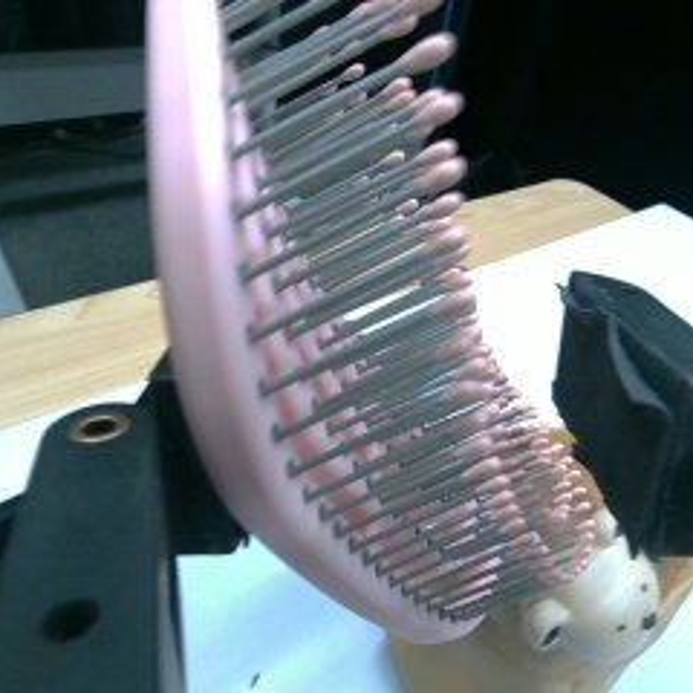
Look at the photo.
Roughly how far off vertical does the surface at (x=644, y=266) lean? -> 90°.
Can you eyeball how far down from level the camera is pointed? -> 40°.
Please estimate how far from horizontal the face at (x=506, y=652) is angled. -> 88°.
